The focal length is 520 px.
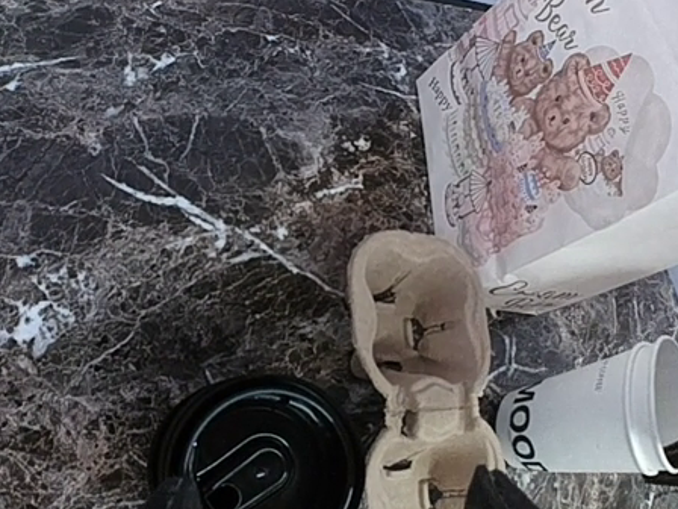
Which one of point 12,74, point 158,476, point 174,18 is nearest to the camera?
point 158,476

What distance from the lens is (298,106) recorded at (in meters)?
0.367

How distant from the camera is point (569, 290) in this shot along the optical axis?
13.85 inches

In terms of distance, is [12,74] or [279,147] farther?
[279,147]

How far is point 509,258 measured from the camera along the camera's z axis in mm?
323

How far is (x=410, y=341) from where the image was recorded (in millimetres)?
340

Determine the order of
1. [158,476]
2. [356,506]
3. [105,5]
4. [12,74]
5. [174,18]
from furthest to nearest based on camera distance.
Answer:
[174,18]
[105,5]
[12,74]
[356,506]
[158,476]

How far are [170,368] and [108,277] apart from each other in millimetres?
58

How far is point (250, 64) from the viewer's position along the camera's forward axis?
1.175 ft

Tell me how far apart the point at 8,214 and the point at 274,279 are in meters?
0.159

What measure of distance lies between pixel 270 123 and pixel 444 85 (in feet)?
0.518

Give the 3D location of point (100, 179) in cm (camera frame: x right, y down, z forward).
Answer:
(-13.5, -4.2, 27.2)

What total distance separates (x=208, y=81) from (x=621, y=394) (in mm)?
330

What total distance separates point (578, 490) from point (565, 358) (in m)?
0.119

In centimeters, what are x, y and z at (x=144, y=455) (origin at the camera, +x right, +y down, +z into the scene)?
(-9.7, 10.2, 23.6)

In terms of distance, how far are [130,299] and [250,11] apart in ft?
0.818

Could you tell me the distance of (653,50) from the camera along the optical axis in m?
0.234

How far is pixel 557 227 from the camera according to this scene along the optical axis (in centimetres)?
29.0

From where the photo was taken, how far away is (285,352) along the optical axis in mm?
297

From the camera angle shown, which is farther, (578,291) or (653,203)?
(578,291)

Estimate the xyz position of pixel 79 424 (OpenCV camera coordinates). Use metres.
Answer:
(-0.126, 0.085, 0.225)

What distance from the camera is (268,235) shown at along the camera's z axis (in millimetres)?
318

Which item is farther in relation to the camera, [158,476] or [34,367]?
[34,367]
